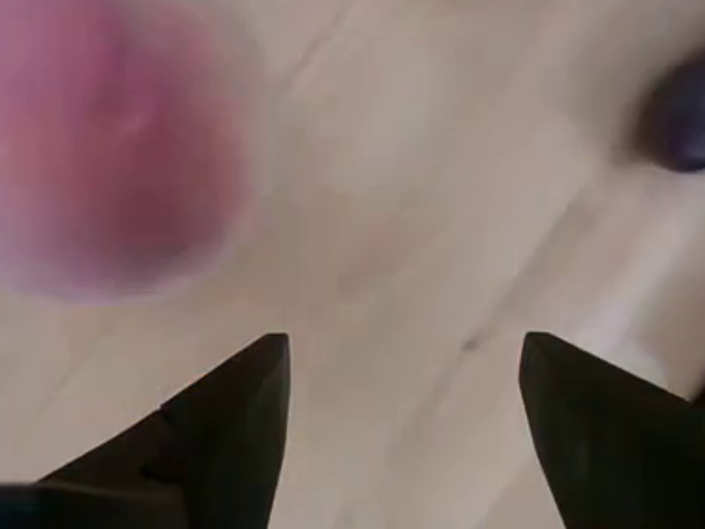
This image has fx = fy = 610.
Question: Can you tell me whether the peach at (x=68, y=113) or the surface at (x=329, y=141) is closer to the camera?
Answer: the peach at (x=68, y=113)

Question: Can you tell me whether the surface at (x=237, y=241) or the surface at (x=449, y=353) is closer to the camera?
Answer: the surface at (x=237, y=241)

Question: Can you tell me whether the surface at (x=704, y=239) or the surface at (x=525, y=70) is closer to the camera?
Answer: the surface at (x=525, y=70)

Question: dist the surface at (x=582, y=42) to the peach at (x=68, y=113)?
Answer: approx. 16.5 cm

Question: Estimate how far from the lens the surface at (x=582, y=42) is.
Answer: approx. 20.6 cm

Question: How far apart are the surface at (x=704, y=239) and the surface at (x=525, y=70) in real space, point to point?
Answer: approx. 10.5 cm

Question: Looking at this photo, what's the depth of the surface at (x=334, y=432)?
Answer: approx. 19.8 cm

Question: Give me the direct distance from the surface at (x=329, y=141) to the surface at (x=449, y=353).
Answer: approx. 8.2 cm

